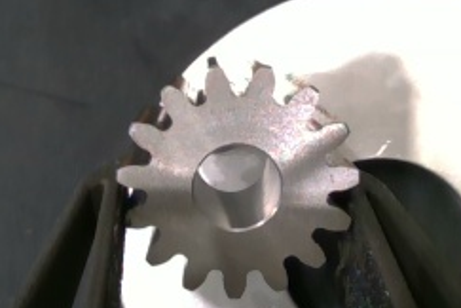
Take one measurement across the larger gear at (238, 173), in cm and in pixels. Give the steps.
Real span ≈ 3.6 cm
Endpoints: (217, 269), (262, 65)
Apparent span = √((262 - 217)² + (269 - 65)²) = 209 px
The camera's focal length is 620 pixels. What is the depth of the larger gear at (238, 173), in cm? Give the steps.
Depth = focal length × real span / apparent span = 620 × 3.6 / 209 = 10.7 cm
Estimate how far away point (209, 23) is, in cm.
16.6
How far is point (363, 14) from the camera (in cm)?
15.3
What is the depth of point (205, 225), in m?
0.109
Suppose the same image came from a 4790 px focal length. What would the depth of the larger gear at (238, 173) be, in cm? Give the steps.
Depth = focal length × real span / apparent span = 4790 × 3.6 / 209 = 82.5 cm
